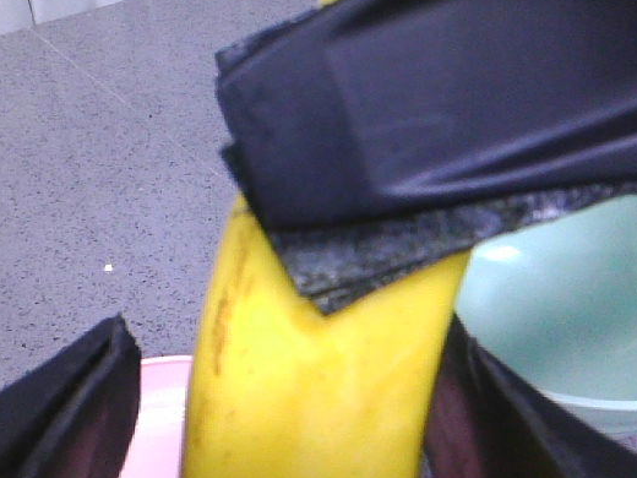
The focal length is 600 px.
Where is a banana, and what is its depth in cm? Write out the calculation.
Location: (309, 402)
Edge pixels: (194, 363), (426, 408)
Size in pixels = √((426 - 194)² + (408 - 363)²) = 236 px
Actual size ≈ 3.5 cm
Depth = focal length · actual size / size in pixels = 600 · 3.5 / 236 = 8.9 cm
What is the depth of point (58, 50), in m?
0.574
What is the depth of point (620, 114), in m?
0.069
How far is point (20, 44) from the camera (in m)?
0.578
